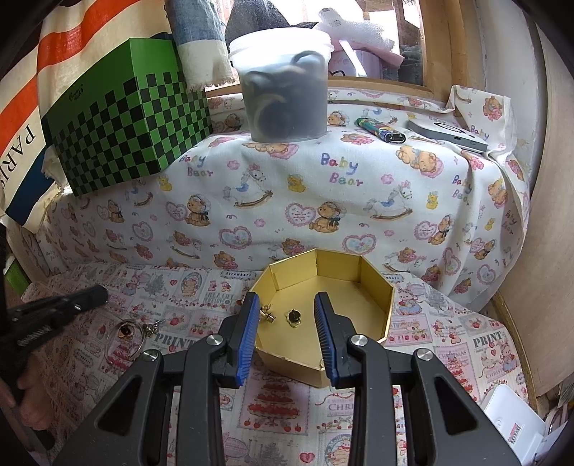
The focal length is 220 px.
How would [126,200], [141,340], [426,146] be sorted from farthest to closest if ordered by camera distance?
[126,200] > [141,340] > [426,146]

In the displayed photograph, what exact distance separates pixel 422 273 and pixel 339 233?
12.9 centimetres

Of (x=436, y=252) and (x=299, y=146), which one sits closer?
(x=299, y=146)

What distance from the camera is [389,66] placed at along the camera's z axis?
0.855 feet

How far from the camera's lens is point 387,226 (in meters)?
0.201

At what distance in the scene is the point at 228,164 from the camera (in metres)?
0.179

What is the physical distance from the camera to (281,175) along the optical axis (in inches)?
7.15

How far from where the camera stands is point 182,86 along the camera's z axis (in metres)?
0.170

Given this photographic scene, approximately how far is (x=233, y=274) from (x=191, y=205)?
9.5 centimetres

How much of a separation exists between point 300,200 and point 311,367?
14.0 centimetres

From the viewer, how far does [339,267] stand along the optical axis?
0.730ft

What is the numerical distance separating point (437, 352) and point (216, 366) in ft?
0.656

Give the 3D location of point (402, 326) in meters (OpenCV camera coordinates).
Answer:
(0.113, 0.083, 0.184)

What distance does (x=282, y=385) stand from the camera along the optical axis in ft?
0.497

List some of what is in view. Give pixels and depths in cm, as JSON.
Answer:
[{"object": "green checkered box", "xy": [121, 121], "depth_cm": 12.9}, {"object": "gold octagonal box", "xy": [351, 296], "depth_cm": 21.0}, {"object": "plastic tub", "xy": [283, 85], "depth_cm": 14.6}, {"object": "dark stud", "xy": [293, 317], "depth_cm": 19.6}, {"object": "phone", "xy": [448, 136], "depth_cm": 16.6}, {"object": "lighter", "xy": [380, 130], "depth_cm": 17.6}]

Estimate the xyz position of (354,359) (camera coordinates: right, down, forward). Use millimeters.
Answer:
(25, 44, 70)

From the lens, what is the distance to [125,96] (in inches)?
4.47
